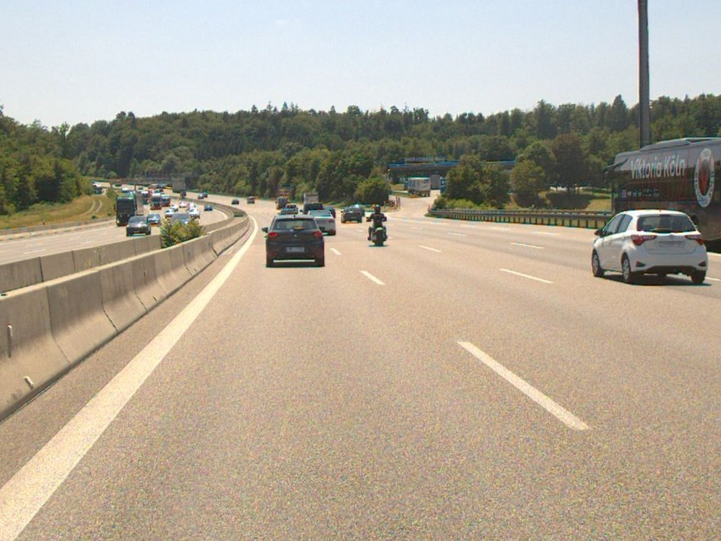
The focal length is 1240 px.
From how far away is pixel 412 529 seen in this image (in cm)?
644

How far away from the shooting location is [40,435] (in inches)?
359

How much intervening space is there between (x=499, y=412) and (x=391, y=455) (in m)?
2.10

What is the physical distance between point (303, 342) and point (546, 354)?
330cm

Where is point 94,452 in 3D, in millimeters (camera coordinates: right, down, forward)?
(-1814, 1181, 8481)

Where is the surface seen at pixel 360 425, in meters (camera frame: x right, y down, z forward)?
(0.00, 1.14, 9.67)

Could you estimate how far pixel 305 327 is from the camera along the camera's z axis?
18236 millimetres

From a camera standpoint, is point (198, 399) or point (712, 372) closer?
point (198, 399)

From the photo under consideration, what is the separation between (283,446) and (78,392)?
3440mm

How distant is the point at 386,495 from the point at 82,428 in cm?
316

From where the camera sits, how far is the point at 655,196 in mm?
46063

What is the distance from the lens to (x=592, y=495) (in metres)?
7.31

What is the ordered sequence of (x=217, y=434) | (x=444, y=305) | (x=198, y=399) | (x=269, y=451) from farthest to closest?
1. (x=444, y=305)
2. (x=198, y=399)
3. (x=217, y=434)
4. (x=269, y=451)

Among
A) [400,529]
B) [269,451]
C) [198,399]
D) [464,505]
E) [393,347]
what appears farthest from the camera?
[393,347]

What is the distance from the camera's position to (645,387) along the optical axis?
39.1 ft

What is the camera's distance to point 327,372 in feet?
42.6

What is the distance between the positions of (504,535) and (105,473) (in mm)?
2845

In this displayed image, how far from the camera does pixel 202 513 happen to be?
6743 millimetres

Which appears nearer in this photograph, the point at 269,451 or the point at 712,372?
the point at 269,451

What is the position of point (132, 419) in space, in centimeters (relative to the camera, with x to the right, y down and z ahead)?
(-182, 113, 992)

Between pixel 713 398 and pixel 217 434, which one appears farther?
pixel 713 398

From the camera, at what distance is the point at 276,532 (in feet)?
21.1

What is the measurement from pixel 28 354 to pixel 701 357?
25.1 ft
